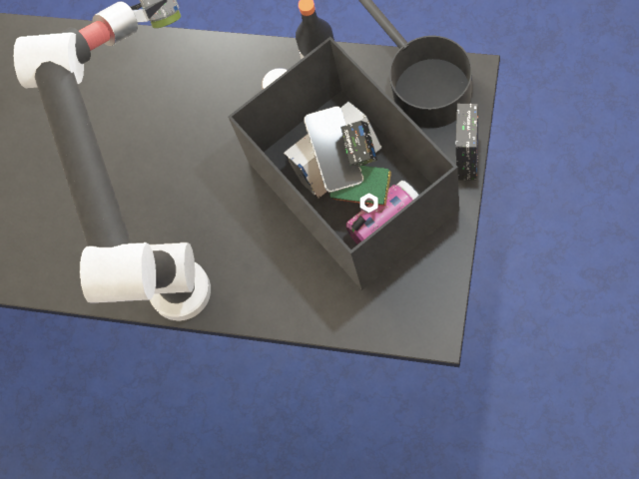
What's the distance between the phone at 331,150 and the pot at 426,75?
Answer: It's about 0.34 m.
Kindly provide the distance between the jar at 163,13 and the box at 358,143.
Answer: They're about 0.48 m apart.
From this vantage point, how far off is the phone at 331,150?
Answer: I'd say 2.34 m.
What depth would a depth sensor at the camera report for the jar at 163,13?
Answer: That's 2.38 m.
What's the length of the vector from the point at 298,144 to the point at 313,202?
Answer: Looks like 0.13 m.
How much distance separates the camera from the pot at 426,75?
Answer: I'd say 2.55 m.
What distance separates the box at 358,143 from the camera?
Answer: The box at 358,143 sits about 2.28 m away.
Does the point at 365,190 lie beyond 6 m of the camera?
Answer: no
